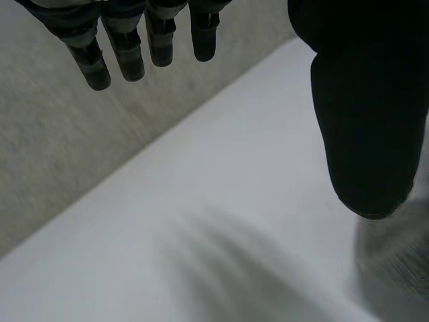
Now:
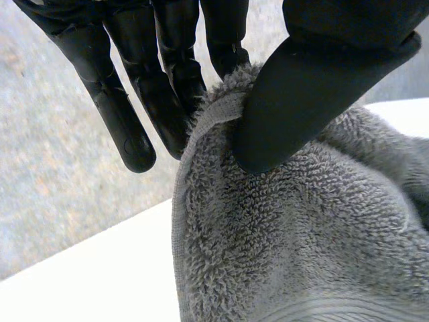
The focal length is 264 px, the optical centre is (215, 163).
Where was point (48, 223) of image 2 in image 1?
[13, 210]
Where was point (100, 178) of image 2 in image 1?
[53, 158]
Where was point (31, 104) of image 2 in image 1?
out of view
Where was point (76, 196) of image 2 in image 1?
[34, 180]
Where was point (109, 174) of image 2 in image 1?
[60, 153]
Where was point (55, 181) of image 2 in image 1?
[7, 170]
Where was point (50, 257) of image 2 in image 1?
[26, 239]
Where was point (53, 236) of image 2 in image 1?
[23, 221]
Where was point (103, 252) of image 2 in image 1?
[75, 222]
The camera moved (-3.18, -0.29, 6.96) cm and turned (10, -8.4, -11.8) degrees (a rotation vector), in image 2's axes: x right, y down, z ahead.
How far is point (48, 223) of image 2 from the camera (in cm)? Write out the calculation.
Same point in image 1: (13, 210)
Lens distortion: small
Corrected for the turn = (13, 210) rotated by (-10, 8.4, 11.8) degrees = (54, 216)
Parallax in y = 216 - 223 = -7 px, too small to triangulate
Depth by eye: about 57.4 cm
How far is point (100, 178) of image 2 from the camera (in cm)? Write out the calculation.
Same point in image 1: (53, 158)
Lens distortion: small
Corrected for the turn = (53, 158) rotated by (-10, 8.4, 11.8) degrees = (101, 176)
Parallax in y = 176 - 178 = -2 px, too small to triangulate
Depth by eye: about 60.3 cm
